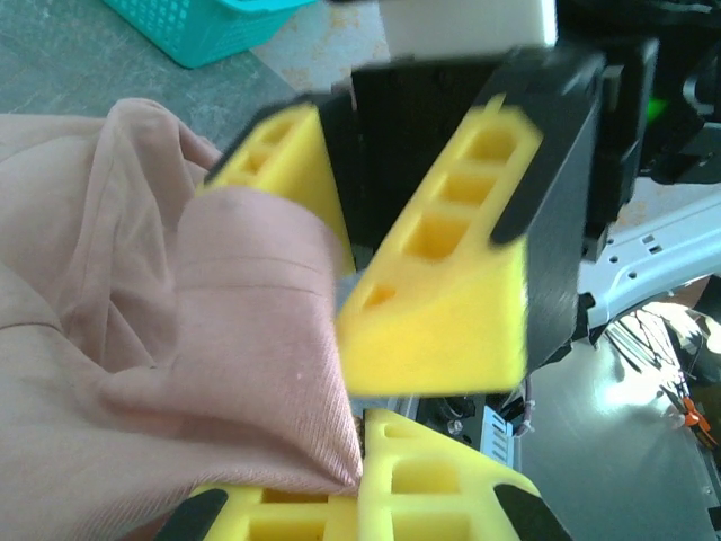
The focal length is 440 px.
[request] How far does the basket at (x=192, y=28) lie from the point of view of this shot? Give it in inches. Reply in plain English.
[reply] 17.1 inches from the camera.
[request] am i right that the t-shirt at (x=147, y=338) is further from camera than pixel (x=327, y=404)
[reply] yes
[request] Checking: how far is pixel (x=656, y=512) from my camera right now? Give it in inches. Reply in plain English.
[reply] 21.3 inches from the camera.
[request] Find the real distance, not the image one, between the basket at (x=192, y=28) and the t-shirt at (x=147, y=338). Give it in inches. Reply in plain English.
[reply] Straight line: 13.1 inches.
